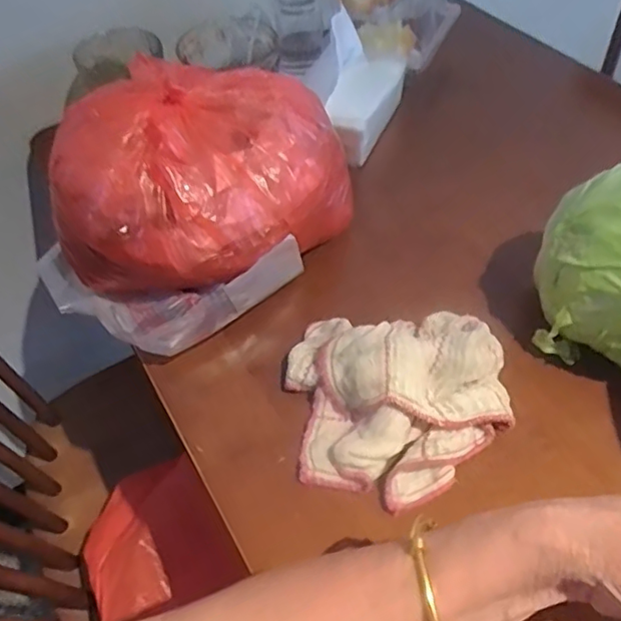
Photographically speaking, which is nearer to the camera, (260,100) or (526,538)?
(526,538)

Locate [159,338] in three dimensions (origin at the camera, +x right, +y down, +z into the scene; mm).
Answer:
(-110, 20, 433)

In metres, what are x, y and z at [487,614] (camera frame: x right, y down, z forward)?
(0.075, 0.129, 0.252)

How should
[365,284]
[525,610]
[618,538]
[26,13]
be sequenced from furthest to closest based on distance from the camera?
[365,284] > [26,13] > [525,610] > [618,538]

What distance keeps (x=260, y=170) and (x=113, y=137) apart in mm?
104

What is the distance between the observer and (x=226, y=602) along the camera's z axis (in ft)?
0.96

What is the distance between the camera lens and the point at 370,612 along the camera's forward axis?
10.32 inches

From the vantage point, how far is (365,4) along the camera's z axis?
0.59 meters

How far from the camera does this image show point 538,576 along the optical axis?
0.24 m

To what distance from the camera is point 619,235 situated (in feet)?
1.21

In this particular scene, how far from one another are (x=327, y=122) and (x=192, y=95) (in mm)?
115

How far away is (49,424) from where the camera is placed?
2.590 feet

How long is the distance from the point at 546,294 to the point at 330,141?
20.4cm

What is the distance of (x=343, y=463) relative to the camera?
381 mm

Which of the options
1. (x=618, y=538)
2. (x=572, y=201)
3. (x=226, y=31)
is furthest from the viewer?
(x=226, y=31)

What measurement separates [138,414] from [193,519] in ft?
0.74

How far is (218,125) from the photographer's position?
41.7cm

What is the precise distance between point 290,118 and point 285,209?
0.215 feet

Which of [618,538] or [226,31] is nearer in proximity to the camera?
[618,538]

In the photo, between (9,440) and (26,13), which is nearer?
(26,13)

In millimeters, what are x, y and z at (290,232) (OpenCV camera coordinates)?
(-15, -59, 449)

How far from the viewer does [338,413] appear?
418 mm

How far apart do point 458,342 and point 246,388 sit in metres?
0.16
